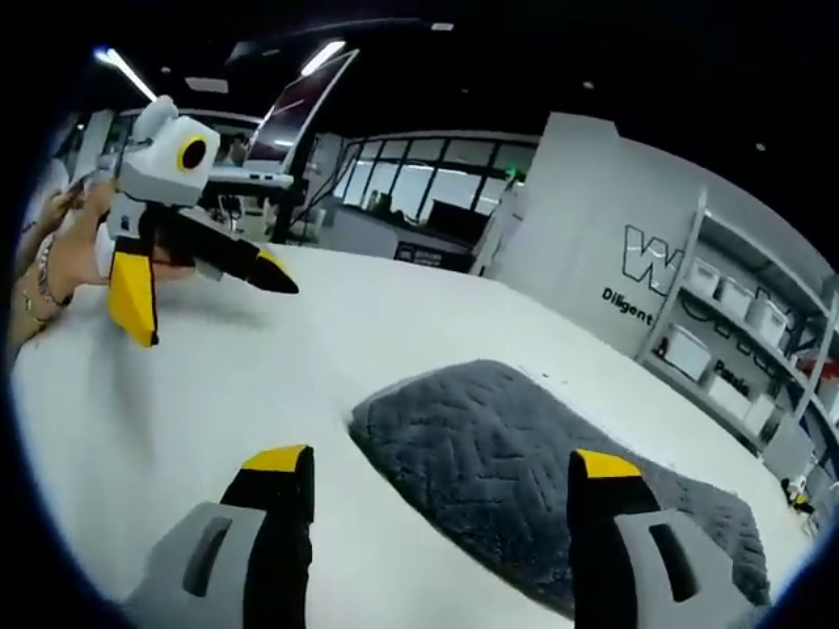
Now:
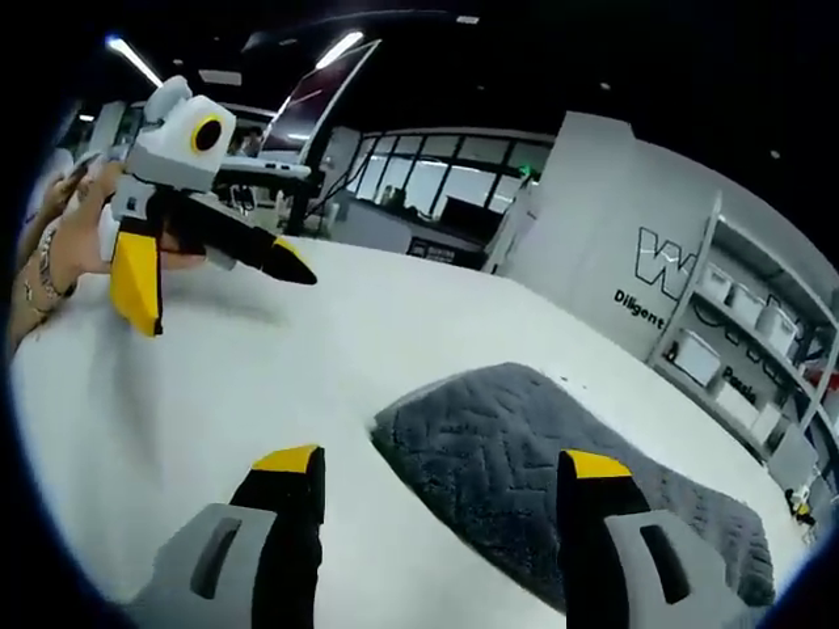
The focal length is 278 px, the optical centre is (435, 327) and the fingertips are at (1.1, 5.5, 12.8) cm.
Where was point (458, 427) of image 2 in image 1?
[428, 419]
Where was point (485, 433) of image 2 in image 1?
[455, 424]
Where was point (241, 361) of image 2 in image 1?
[230, 364]
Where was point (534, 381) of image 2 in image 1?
[507, 376]
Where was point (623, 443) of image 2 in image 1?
[601, 436]
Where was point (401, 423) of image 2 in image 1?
[375, 416]
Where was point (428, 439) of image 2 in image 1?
[399, 430]
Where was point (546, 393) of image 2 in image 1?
[520, 388]
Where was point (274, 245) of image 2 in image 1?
[258, 257]
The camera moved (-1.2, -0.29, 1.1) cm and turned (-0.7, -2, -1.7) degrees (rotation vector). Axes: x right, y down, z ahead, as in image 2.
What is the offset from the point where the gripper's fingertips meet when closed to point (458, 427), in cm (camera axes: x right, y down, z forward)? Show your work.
Same point in image 1: (428, 419)
Lens distortion: small
With the camera's turn undone = (428, 419) rotated by (0.7, 2, 1.7) degrees = (435, 415)
Shift in x = 435 − 458 = -23 px
Pixels from centre = 435 − 435 = 0 px
Depth = (focal length × move right − pixels from centre × move ahead) / shift = (278 × (-1.2) − 0 × 1.1) / (-23) = (-333.6 − 0) / (-23) = -333.6 / (-23) = 14.5 cm
Right of the camera ≈ 1.3 cm
Down from the camera ≈ 5.5 cm
Offset = (right, down, depth) − fingertips = (1.3, 5.5, 14.5) − (1.1, 5.5, 12.8) = (0.2, 0.0, 1.7) cm
Between the fingers? no
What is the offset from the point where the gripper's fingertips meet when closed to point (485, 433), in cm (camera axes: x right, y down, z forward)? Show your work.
Same point in image 1: (455, 424)
Lens distortion: too large to triangulate
Estimated depth ≈ 14.1 cm
Right of the camera ≈ 2.7 cm
Down from the camera ≈ 5.7 cm
Offset = (right, down, depth) − fingertips = (2.7, 5.7, 14.1) − (1.1, 5.5, 12.8) = (1.6, 0.2, 1.3) cm
Between the fingers? maybe
